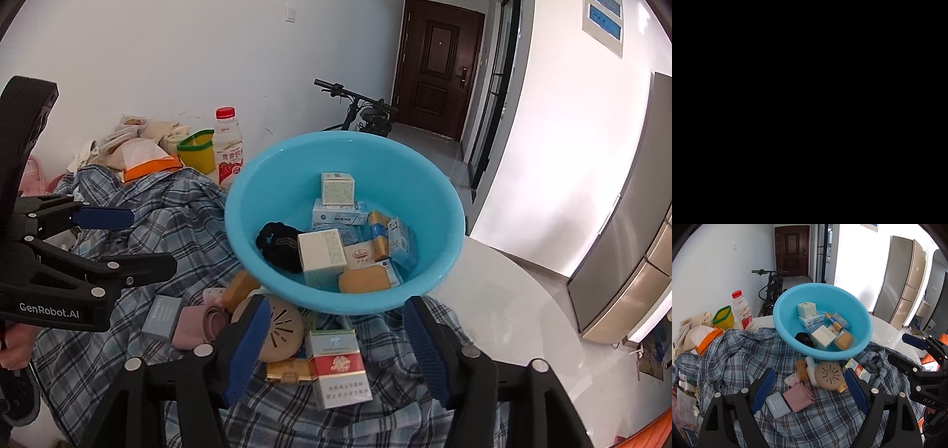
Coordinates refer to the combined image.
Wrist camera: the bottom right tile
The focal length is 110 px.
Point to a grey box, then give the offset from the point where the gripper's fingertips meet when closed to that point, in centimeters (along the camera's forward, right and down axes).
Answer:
(778,404), offset (9.1, -7.9, 12.7)

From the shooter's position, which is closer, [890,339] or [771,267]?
[890,339]

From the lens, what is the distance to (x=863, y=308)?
328 millimetres

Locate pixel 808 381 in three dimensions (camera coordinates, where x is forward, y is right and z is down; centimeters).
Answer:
(28.4, -0.5, 11.5)

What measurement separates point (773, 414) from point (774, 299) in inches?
69.55

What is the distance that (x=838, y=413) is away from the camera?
22.6cm

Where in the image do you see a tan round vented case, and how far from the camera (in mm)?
(830,375), 257 mm

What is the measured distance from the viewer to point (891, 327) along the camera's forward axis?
492mm

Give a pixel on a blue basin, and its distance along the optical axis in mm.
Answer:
(782,310), 309 mm

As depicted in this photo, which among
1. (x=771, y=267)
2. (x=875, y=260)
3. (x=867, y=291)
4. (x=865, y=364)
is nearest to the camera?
(x=865, y=364)

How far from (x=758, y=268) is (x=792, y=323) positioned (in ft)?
6.368

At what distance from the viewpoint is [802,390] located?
0.756 feet

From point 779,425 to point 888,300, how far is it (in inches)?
80.96

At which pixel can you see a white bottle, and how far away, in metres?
(811, 369), 0.280 metres

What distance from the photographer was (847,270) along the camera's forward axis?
4.072 feet

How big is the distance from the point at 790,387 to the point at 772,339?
18.6 cm

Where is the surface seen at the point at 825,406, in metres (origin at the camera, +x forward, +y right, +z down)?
(0.230, 0.038, 0.167)

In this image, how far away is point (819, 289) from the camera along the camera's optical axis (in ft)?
1.255

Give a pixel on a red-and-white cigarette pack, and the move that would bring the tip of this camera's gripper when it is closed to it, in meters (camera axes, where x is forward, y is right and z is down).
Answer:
(861,372), offset (0.141, 0.151, 0.058)

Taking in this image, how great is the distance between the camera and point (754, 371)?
0.261 m

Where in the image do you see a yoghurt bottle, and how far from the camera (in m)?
[742,310], 0.333 m

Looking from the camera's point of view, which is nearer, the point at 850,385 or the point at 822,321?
the point at 850,385

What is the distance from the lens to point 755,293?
150.2 centimetres
